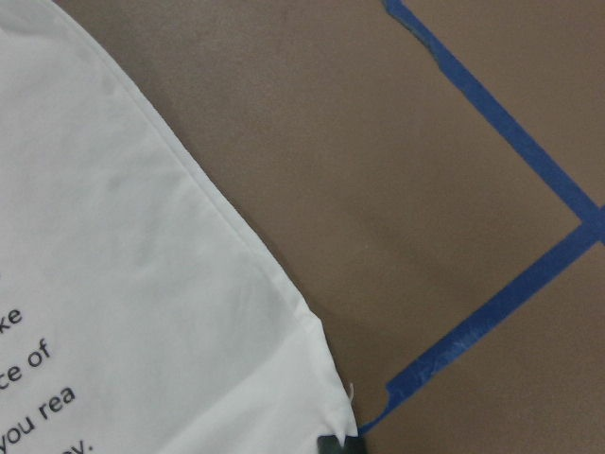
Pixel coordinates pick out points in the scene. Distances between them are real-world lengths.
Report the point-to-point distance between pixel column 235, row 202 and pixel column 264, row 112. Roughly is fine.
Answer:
around 47 millimetres
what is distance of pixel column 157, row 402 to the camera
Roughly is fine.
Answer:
around 188 millimetres
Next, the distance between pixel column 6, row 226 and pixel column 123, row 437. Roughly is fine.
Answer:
around 115 millimetres
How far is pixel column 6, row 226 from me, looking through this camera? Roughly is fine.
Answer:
around 211 millimetres
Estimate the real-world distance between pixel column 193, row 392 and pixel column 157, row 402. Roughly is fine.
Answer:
around 16 millimetres
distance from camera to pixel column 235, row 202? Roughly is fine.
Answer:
around 206 millimetres
